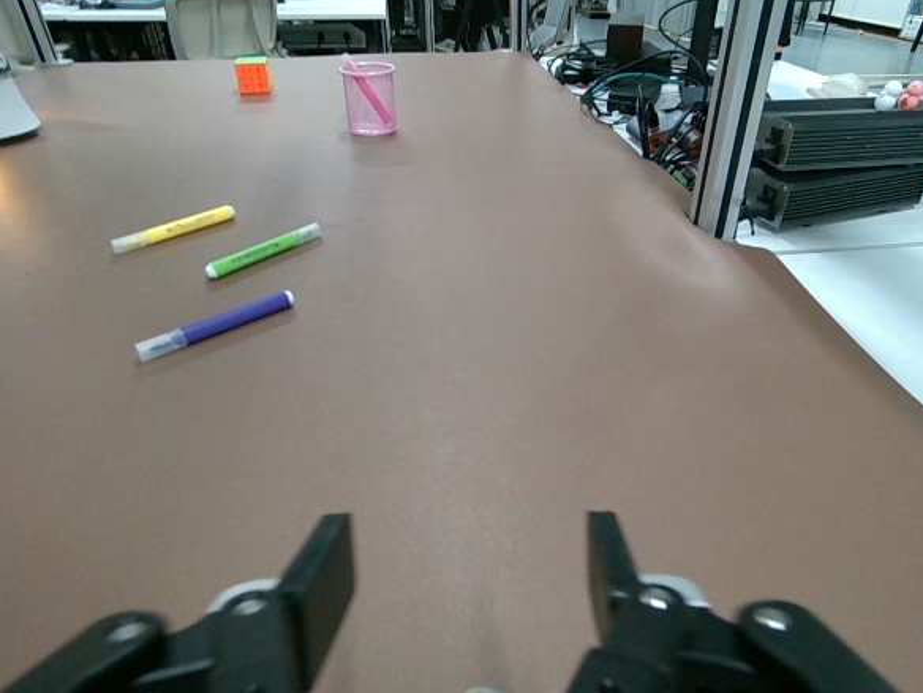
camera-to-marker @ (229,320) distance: 0.518 meters.
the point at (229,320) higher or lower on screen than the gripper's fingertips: Higher.
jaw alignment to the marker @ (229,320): 0.223 meters to the left, 0.015 meters up.
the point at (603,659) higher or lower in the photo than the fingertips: Lower.
